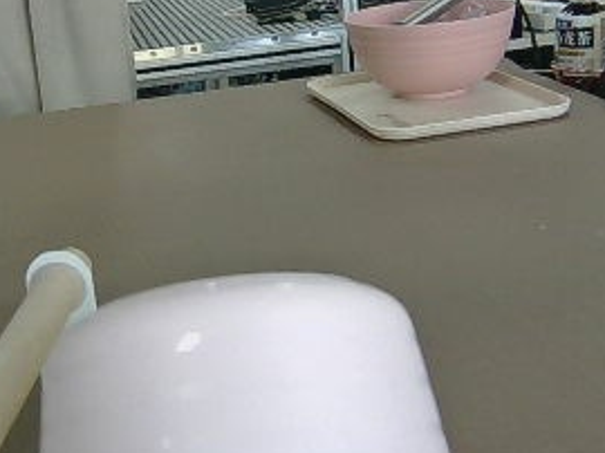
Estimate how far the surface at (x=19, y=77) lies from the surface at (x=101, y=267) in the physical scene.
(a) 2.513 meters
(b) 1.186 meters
b

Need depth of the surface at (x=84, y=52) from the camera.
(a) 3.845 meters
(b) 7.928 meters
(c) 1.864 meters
c

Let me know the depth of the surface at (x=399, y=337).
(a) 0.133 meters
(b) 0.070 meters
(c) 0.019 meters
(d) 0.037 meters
a

